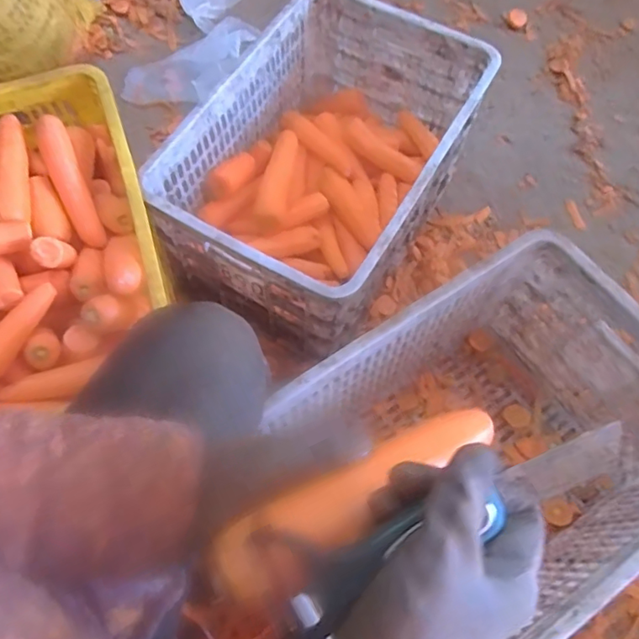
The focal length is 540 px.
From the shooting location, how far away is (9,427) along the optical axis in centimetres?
29.5

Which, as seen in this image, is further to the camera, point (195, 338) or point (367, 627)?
point (195, 338)

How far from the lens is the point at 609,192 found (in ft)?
3.729

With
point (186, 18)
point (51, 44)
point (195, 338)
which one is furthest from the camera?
point (186, 18)

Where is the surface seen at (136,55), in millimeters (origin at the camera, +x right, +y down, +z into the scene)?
(-423, -608, 1234)

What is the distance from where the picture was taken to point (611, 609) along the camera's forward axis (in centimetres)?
79.7

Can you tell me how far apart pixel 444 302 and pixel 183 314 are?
344 mm

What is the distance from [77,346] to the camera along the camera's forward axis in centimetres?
66.4

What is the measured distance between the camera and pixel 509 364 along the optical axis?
36.51 inches

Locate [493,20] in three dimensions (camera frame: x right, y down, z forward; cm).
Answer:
(41.8, -72.2, 134.2)

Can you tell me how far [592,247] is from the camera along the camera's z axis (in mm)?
1065

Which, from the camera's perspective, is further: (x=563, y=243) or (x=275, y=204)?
(x=275, y=204)

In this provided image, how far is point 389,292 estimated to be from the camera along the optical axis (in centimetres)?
97.4

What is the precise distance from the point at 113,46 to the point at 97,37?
0.137 ft

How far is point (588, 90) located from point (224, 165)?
2.884 feet

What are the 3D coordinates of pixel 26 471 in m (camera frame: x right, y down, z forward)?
(-0.161, 0.083, 0.284)

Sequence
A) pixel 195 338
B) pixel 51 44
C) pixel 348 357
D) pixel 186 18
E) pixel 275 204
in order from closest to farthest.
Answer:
1. pixel 195 338
2. pixel 348 357
3. pixel 275 204
4. pixel 51 44
5. pixel 186 18

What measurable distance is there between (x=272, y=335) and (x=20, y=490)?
64.0cm

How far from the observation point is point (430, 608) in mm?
223

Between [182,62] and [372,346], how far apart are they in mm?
891

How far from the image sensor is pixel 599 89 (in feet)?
4.107

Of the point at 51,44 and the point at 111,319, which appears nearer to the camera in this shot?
the point at 111,319

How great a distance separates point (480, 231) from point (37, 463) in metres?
0.931
